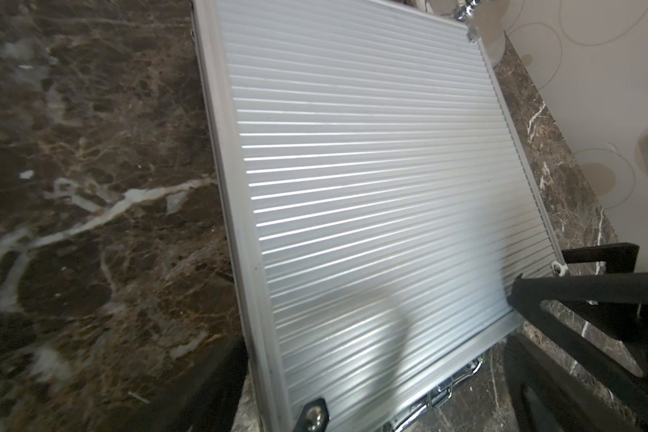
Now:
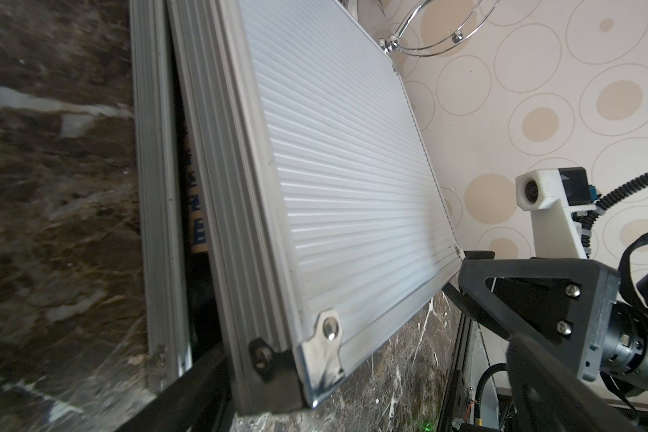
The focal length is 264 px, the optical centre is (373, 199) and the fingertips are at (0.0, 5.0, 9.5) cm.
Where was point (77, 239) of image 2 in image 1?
[184, 292]
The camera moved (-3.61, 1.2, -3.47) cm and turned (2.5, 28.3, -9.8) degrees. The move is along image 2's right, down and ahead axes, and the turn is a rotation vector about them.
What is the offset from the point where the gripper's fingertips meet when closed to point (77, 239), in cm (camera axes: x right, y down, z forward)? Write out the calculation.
In image 1: (184, 292)
Lens distortion: small
Without the rotation = (184, 292) rotated by (-2.5, -28.3, 9.8) degrees = (-215, 313)
Parallax in x = -215 - 77 = -292 px
Pixels from centre = -215 - 373 = -588 px
Depth = (focal length · move right - pixels from centre · move ahead) / parallax = (264 · (-3.61) - (-588) · (-3.47)) / (-292) = (-953.04 - 2040.36) / (-292) = -2993.4 / (-292) = 10.3 cm
Right of the camera ≈ -11.6 cm
Down from the camera ≈ 1.4 cm
Offset = (right, down, depth) - fingertips = (-11.6, 1.4, 10.3) - (0.0, 5.0, 9.5) = (-11.6, -3.6, 0.8) cm
Between the fingers? no
